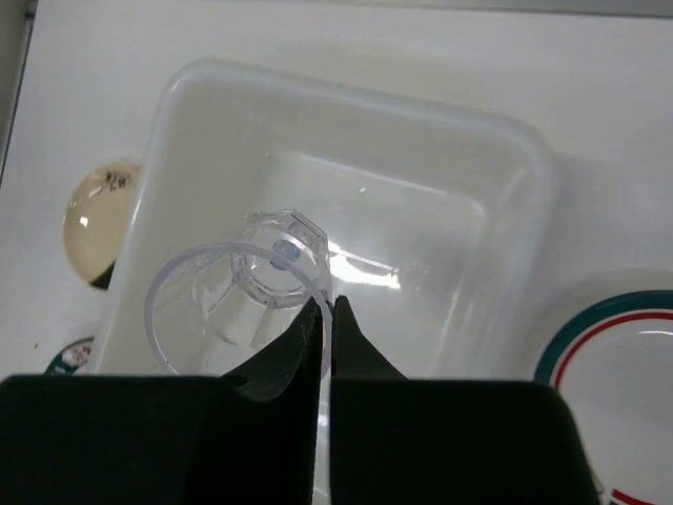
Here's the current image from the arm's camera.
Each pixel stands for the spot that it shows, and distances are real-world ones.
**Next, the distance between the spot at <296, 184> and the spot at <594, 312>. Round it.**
12 in

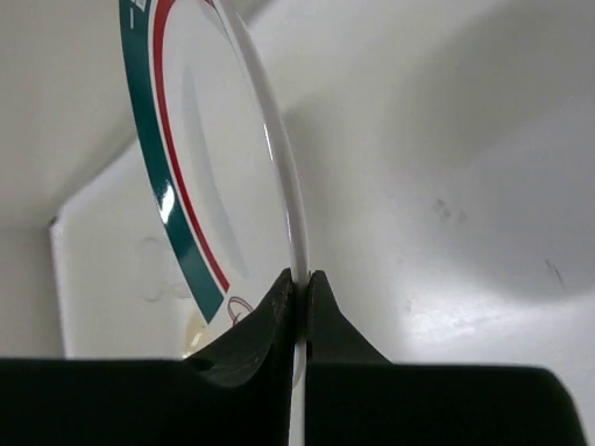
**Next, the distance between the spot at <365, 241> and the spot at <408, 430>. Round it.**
15 in

